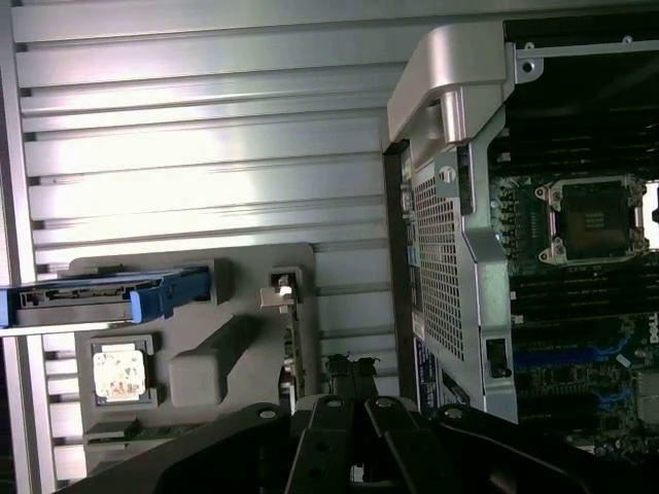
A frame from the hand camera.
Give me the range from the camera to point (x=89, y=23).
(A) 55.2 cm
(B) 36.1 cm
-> (B) 36.1 cm
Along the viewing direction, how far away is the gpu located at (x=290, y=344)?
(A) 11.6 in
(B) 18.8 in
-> (A) 11.6 in
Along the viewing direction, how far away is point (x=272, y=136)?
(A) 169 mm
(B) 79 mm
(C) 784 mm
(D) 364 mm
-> (D) 364 mm
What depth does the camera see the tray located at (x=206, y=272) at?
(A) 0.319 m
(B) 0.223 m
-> (A) 0.319 m
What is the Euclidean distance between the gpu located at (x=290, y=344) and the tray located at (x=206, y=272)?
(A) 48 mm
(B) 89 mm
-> (B) 89 mm
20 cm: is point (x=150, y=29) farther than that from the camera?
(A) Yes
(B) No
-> (A) Yes
